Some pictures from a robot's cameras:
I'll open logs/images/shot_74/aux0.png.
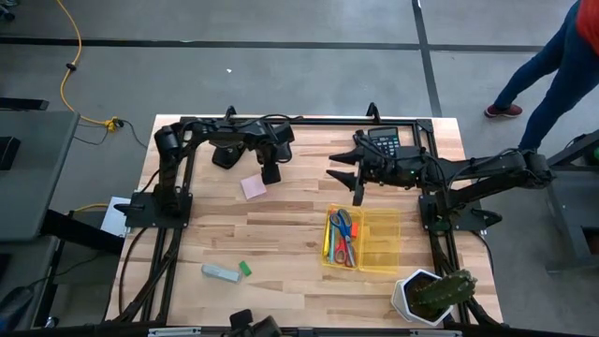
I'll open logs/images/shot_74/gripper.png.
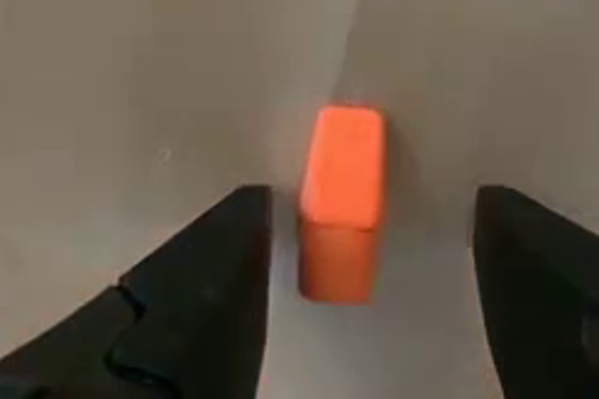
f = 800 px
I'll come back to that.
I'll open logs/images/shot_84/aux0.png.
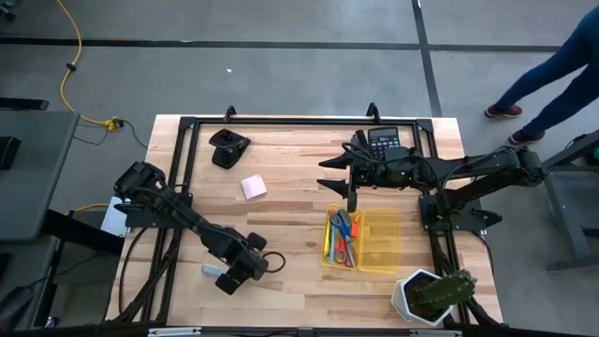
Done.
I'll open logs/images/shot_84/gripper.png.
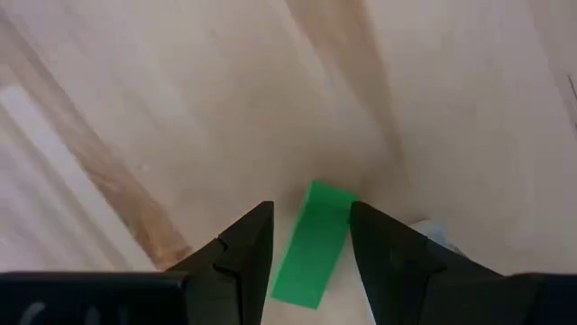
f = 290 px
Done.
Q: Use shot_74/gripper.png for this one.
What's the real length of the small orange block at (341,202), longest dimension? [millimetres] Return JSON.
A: {"value_mm": 25}
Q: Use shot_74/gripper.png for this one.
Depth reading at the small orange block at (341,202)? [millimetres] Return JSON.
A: {"value_mm": 99}
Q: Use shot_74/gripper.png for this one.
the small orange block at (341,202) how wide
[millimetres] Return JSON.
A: {"value_mm": 11}
